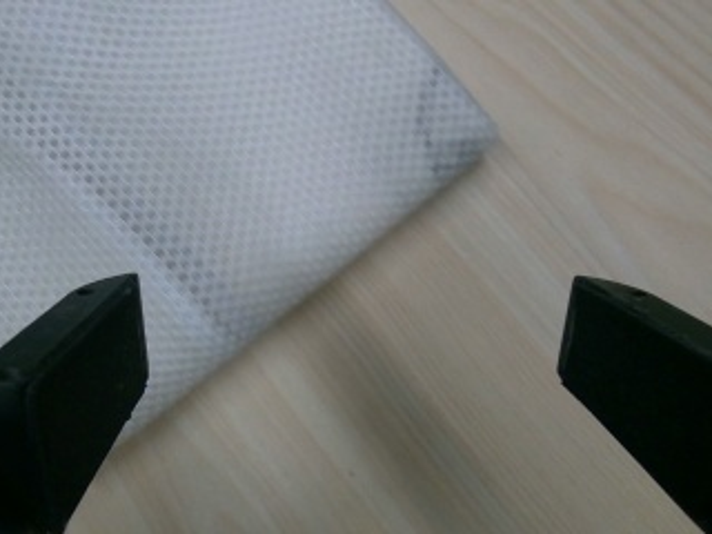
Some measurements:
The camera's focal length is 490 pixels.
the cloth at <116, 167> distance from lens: 179mm
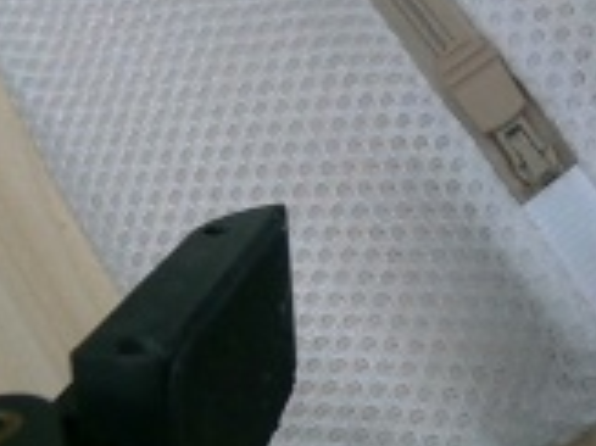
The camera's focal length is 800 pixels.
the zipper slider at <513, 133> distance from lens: 139mm
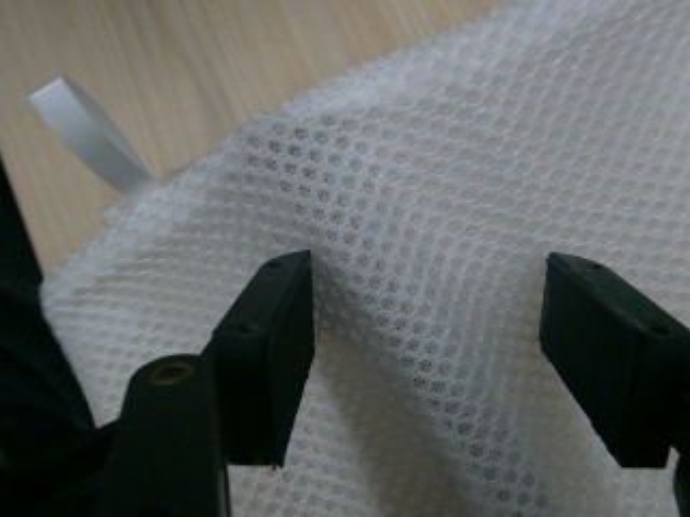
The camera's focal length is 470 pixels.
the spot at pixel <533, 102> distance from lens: 124mm
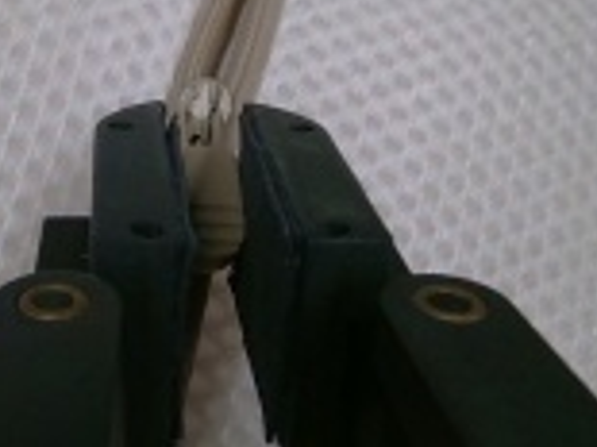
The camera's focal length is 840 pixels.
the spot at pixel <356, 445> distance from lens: 86mm
